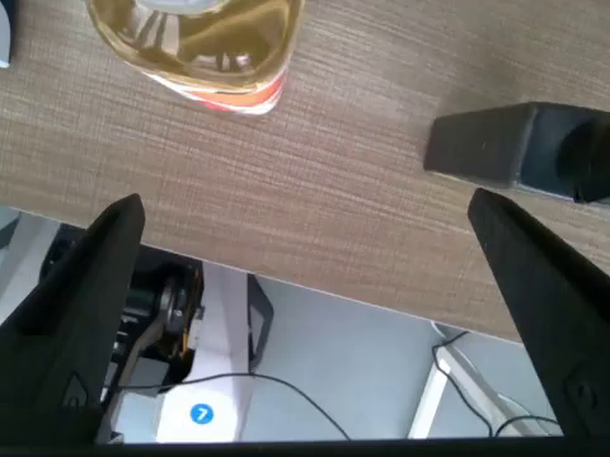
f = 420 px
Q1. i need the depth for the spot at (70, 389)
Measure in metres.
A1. I'd say 0.072 metres.

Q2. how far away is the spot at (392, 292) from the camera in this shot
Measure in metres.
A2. Estimated at 0.289 metres.

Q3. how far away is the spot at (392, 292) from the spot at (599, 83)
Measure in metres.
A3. Around 0.189 metres, point to point.

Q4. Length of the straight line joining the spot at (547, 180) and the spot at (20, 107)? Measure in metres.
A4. Looks like 0.287 metres.

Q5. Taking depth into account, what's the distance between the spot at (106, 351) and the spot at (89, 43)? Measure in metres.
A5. They're about 0.218 metres apart.

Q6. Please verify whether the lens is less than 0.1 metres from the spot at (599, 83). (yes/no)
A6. No.

